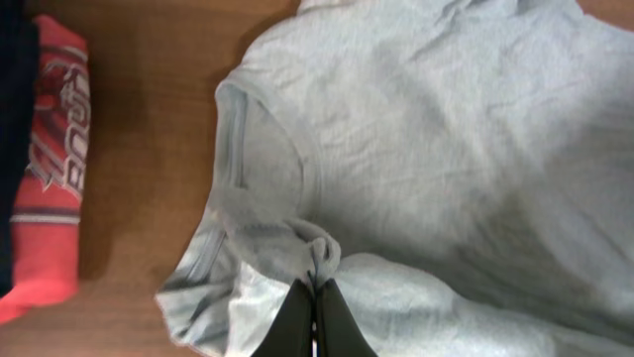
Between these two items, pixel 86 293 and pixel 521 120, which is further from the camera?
pixel 521 120

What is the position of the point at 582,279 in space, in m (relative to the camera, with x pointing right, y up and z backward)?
(0.214, -0.081, -0.257)

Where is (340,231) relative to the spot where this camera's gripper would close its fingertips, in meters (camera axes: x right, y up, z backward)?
(0.018, -0.008, -0.160)

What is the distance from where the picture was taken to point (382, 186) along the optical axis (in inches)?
10.31

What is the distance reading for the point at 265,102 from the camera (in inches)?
10.29

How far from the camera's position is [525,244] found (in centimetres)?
26.4

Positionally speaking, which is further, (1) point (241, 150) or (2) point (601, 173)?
(2) point (601, 173)

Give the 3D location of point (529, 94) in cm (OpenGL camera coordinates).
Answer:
(18.9, 7.5, -28.6)

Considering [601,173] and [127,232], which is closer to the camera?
[127,232]

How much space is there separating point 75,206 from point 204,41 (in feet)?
0.53

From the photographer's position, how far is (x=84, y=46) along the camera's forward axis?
24.5cm

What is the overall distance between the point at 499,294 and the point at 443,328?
0.06 metres

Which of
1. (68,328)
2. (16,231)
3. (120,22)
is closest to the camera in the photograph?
(16,231)

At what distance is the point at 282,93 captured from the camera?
0.876ft

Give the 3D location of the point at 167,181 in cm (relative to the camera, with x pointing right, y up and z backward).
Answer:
(-11.7, -0.2, -25.0)

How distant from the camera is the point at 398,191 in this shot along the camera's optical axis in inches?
10.33

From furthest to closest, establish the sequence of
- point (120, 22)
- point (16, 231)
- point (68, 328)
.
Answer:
point (120, 22), point (68, 328), point (16, 231)

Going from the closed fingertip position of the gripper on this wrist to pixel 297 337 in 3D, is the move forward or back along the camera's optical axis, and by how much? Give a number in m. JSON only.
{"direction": "back", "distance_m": 0.034}

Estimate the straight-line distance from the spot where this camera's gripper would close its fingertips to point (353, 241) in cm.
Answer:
16.2

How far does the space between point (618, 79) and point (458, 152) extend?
17.0cm

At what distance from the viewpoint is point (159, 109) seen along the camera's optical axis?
0.26 metres

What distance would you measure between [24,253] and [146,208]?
0.07 meters

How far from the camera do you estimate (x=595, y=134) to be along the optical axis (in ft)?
0.94

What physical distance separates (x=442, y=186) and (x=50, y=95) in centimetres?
29.9

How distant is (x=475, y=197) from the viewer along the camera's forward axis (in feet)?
0.88

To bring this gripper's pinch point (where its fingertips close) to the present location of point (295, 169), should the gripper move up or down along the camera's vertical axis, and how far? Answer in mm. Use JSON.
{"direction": "up", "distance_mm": 42}

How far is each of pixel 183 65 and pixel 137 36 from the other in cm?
4.8
